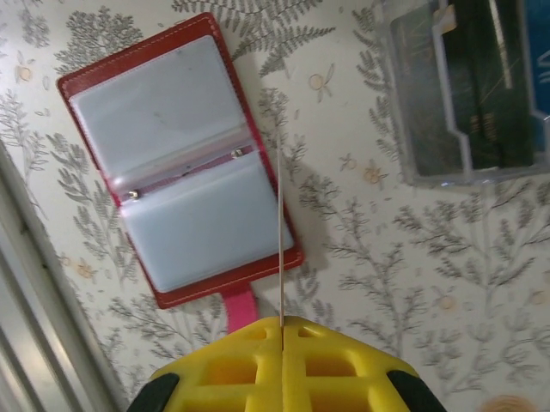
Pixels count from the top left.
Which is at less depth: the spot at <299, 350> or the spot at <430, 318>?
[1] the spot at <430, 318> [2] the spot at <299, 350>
[2]
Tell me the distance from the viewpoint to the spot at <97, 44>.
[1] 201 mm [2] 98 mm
[1]
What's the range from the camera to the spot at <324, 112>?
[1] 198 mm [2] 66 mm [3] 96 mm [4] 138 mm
[1]
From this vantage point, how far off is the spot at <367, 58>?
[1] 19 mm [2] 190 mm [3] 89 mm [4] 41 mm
[2]
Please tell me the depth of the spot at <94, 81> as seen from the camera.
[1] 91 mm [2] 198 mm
[2]
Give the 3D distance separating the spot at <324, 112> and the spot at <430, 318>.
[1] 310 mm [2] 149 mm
[2]
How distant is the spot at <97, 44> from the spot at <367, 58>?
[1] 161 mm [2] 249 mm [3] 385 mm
[1]
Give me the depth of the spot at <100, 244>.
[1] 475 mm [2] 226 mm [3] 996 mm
[2]
